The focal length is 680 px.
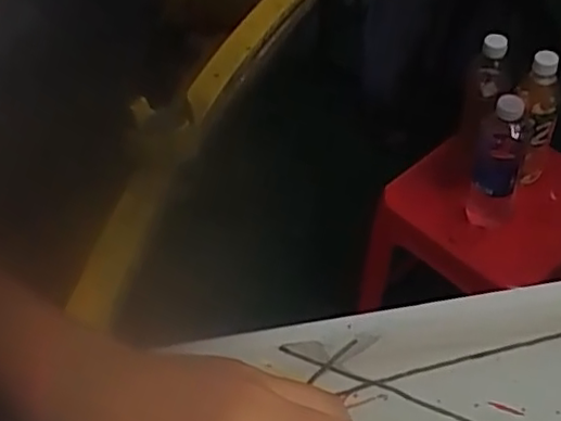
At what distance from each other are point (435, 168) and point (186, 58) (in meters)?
0.88

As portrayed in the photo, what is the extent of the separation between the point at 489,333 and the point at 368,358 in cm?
7.1

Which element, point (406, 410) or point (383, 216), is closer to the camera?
point (406, 410)

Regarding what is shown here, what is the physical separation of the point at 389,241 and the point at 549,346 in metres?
0.67

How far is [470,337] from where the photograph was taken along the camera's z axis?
1.251 ft

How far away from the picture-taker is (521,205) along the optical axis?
97.5 centimetres

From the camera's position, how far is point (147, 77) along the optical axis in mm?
1714

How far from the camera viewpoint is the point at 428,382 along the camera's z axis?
0.36 metres

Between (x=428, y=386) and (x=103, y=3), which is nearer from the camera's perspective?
(x=428, y=386)

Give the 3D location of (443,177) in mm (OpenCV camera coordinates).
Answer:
(235, -48, 976)

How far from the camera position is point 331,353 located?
1.255 feet

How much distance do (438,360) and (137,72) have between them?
4.850 ft

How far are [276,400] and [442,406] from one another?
10.7 centimetres

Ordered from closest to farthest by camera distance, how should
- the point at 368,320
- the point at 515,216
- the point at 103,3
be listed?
the point at 368,320
the point at 515,216
the point at 103,3

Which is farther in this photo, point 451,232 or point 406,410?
point 451,232

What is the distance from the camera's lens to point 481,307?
15.53 inches

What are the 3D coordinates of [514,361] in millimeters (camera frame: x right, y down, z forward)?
(129, 83, 370)

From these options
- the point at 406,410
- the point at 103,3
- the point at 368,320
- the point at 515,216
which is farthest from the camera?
the point at 103,3

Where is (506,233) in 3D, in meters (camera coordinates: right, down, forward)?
(0.326, 0.034, 0.972)

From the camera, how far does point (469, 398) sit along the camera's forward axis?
35.5 centimetres

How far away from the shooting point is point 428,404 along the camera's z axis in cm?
35.8

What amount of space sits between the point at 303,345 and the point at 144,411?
4.47 inches

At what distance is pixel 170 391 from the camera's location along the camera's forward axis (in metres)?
0.30
